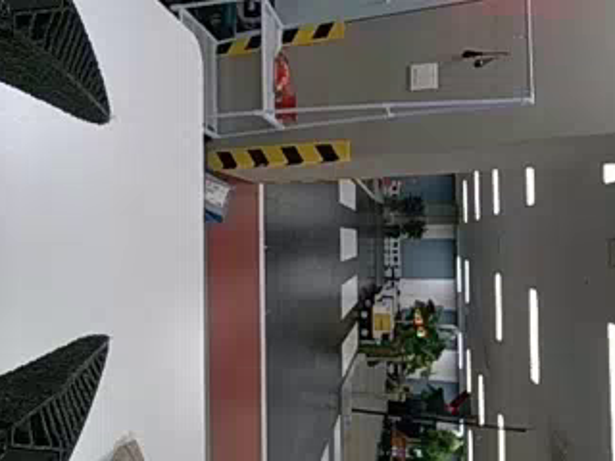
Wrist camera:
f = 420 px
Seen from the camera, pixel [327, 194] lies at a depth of 19.0 feet.
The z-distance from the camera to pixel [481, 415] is 26.9 feet.
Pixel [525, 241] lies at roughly 20.8 feet from the camera.
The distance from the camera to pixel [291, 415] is 12.7 feet.
